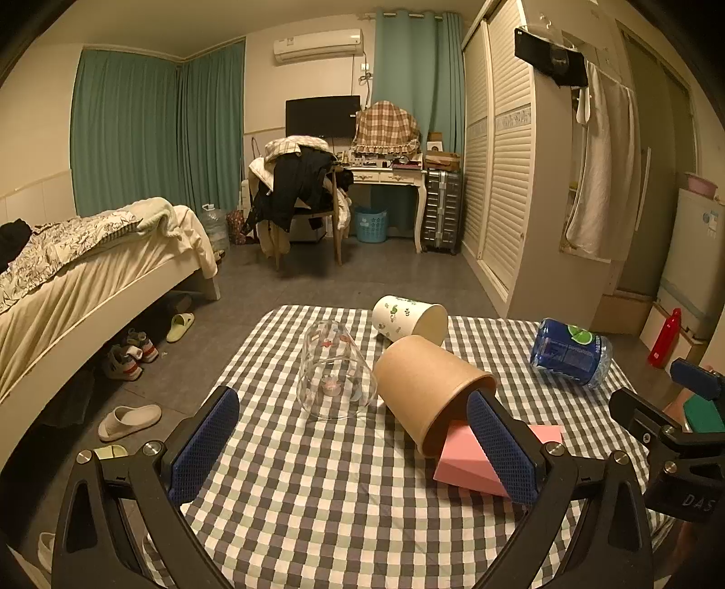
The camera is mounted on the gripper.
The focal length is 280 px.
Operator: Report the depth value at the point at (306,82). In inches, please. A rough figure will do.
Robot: 82 in.
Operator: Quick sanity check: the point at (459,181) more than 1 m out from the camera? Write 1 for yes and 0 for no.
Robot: 1
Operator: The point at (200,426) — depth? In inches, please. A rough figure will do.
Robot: 3 in.
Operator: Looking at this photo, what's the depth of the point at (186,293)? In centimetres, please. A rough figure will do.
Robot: 157 cm.
